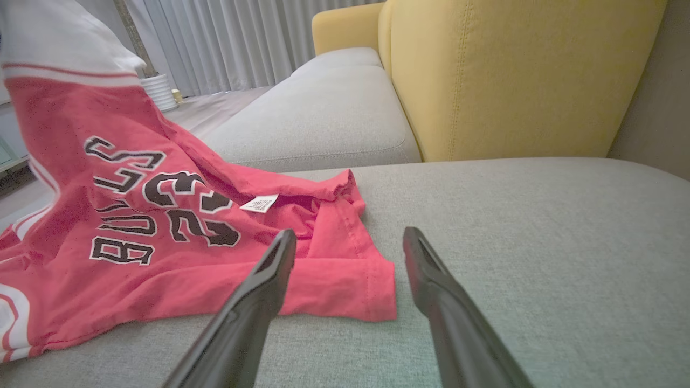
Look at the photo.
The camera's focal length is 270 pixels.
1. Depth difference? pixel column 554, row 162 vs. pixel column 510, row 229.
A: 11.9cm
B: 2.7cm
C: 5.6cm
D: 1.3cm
A: 11.9cm
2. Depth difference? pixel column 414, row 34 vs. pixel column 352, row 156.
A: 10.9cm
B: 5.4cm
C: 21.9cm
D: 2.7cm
A: 10.9cm
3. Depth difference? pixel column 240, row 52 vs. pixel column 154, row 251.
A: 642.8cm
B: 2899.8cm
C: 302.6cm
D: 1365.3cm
C: 302.6cm
